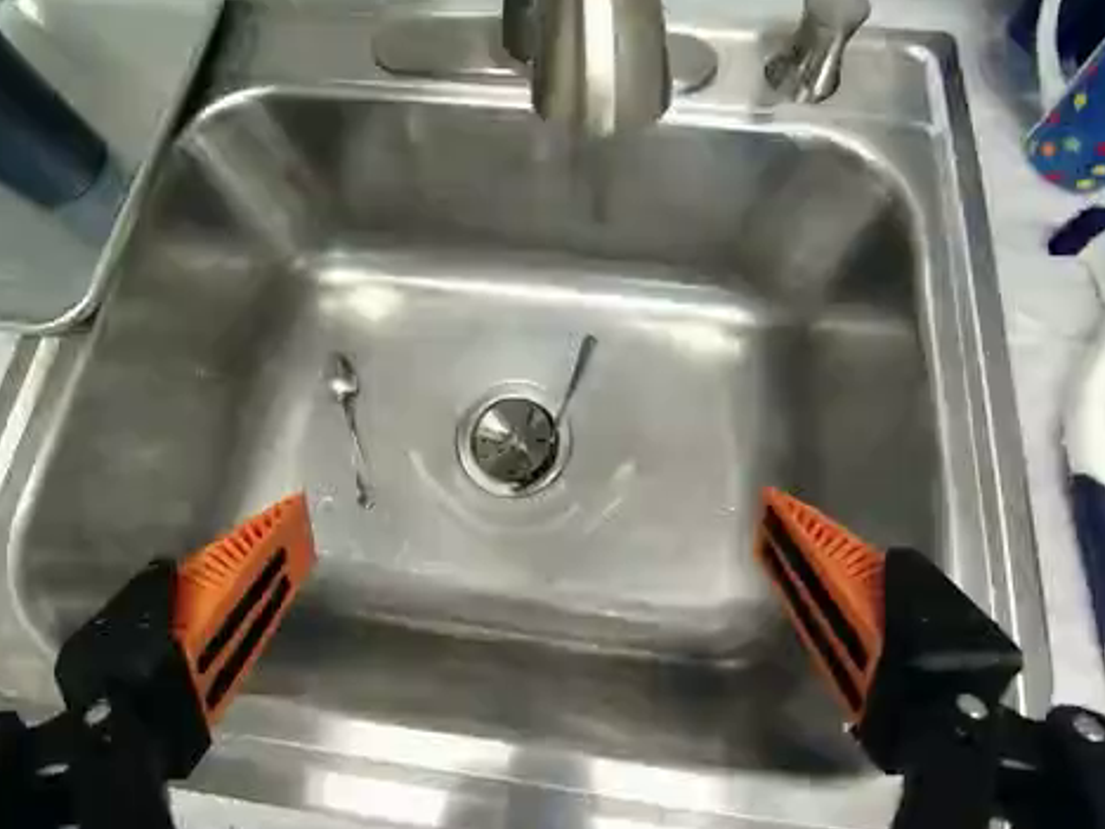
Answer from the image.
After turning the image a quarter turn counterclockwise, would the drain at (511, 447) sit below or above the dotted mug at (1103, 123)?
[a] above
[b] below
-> [b] below
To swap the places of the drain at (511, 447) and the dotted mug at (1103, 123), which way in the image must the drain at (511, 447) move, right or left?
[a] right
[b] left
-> [a] right
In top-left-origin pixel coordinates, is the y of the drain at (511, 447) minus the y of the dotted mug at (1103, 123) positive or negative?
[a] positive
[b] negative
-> [a] positive
